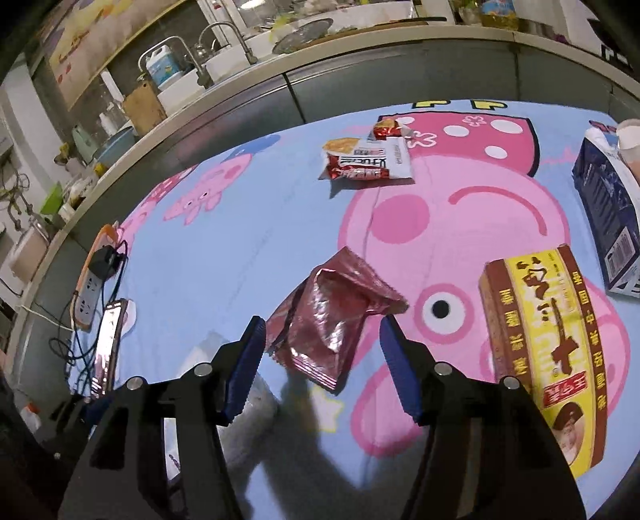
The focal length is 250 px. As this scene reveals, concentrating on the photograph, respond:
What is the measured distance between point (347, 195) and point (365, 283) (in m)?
0.104

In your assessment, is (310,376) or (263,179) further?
(263,179)

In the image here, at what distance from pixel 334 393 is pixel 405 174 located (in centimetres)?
17.2

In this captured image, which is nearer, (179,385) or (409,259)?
(179,385)

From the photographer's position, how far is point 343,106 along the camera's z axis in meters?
0.565

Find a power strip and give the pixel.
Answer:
(90, 288)

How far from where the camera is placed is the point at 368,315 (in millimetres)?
137

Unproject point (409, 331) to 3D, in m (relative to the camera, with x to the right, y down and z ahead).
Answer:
(0.048, 0.038, 0.125)

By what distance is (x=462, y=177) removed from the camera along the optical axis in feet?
0.565

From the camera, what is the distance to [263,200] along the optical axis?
0.256m

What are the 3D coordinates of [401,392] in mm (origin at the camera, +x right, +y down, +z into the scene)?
(31, 51, 82)

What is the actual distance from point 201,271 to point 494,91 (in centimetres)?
93.1

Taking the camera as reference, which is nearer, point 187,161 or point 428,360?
point 428,360

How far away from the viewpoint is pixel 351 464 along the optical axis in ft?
0.305

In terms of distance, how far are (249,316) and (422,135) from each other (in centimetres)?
24.8

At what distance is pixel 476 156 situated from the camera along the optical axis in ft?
0.592

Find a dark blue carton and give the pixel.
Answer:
[608, 216]

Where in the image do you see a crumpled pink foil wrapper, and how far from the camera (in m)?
[332, 316], 0.126 m

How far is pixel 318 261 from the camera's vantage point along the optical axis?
17.7cm

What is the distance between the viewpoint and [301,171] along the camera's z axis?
0.263 meters
